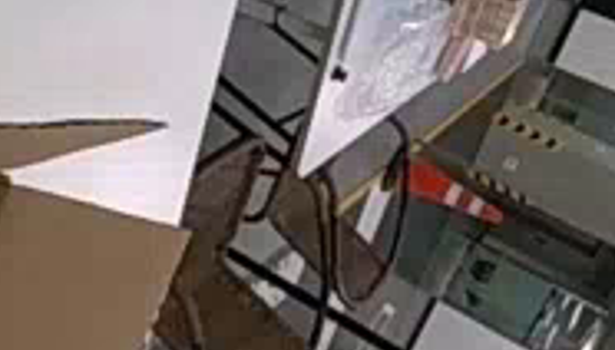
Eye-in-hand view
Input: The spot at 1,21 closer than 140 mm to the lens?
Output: no
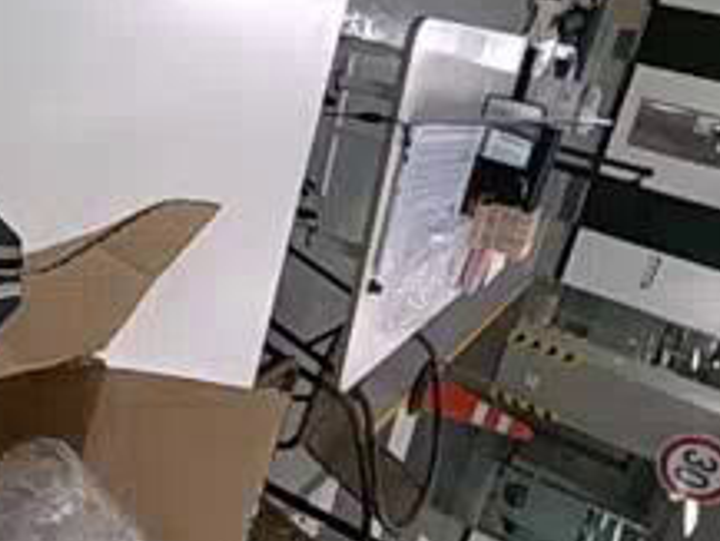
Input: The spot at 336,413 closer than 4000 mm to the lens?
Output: yes
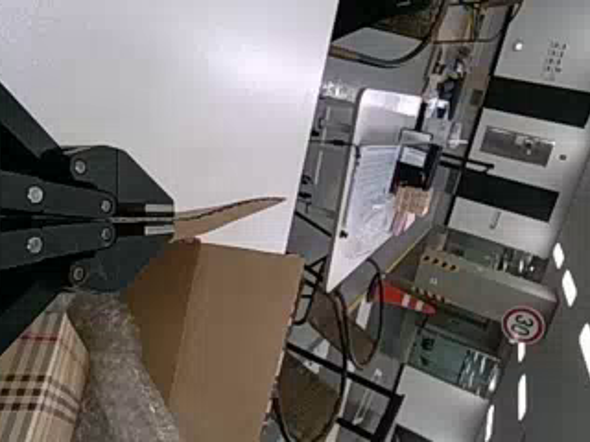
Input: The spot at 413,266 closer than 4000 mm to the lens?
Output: no
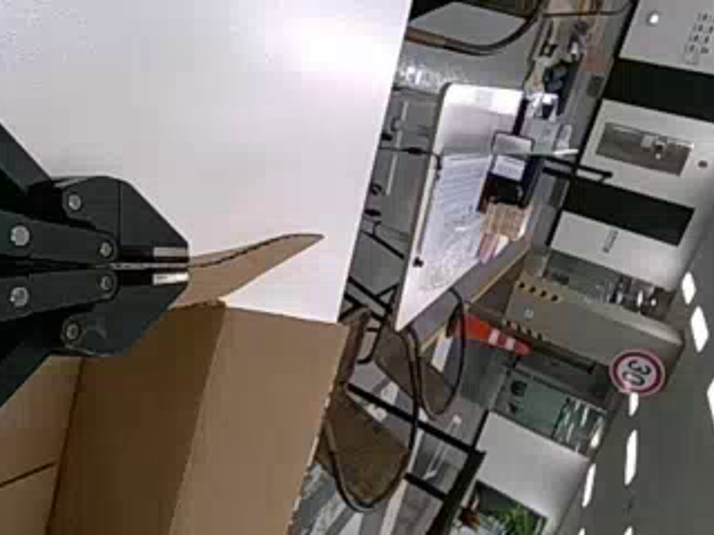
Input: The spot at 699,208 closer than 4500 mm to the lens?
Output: no
